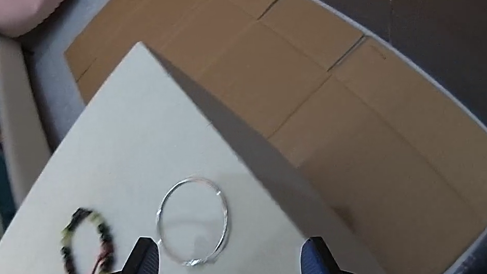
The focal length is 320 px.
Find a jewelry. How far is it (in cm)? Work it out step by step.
Location: (190, 179)
Opposite edges: (192, 176), (192, 265)
Apparent size = 265 - 176 = 89 px
True size ≈ 5.3 cm
Distance = focal length * true size / apparent size = 320 * 5.3 / 89 = 19.1 cm
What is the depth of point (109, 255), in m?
0.209
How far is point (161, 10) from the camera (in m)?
0.935
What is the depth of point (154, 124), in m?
0.215
